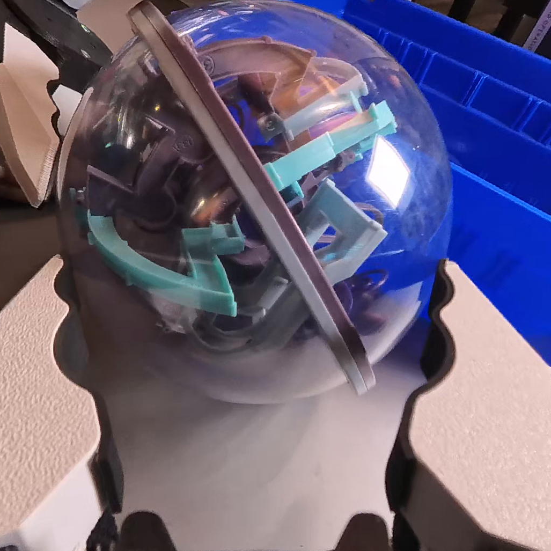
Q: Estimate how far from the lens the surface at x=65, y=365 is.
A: Approximately 86 mm.
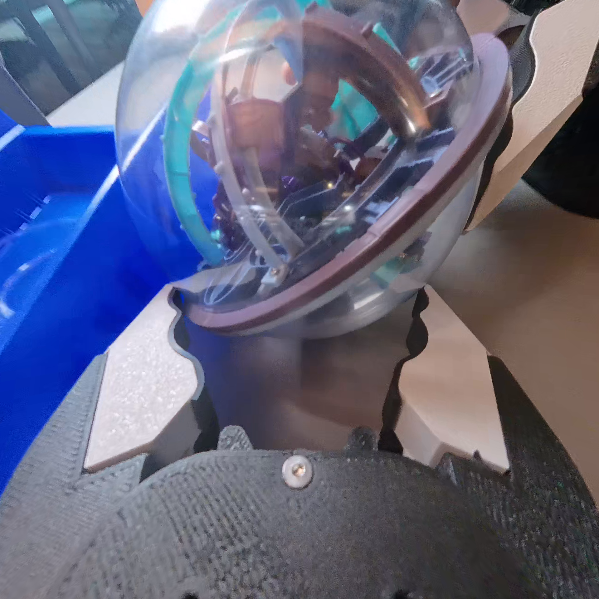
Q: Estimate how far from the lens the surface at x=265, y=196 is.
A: Approximately 77 mm.
